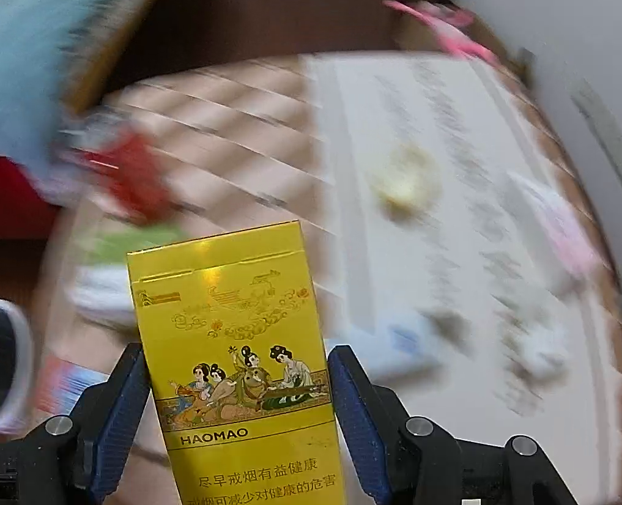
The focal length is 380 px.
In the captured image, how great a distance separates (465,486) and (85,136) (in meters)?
0.346

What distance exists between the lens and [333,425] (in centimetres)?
11.0

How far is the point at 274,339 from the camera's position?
0.110m

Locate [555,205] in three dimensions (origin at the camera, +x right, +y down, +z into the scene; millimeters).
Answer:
(233, -43, 300)

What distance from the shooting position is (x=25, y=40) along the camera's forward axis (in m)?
0.471

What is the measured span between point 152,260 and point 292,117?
351 millimetres

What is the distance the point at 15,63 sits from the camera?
0.449 m

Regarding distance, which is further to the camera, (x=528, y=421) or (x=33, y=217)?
(x=33, y=217)

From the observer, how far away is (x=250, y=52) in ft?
4.102

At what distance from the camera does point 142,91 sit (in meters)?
0.481

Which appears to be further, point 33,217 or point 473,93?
point 33,217

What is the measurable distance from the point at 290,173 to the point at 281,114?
0.096 metres

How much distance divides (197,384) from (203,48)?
1520mm

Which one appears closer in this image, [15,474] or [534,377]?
[15,474]

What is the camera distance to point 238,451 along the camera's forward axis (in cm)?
10.3

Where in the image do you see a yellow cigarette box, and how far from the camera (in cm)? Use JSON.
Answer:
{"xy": [241, 390], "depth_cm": 10.6}

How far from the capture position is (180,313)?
0.105 meters

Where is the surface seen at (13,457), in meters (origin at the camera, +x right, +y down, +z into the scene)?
(-0.063, 0.047, 0.055)
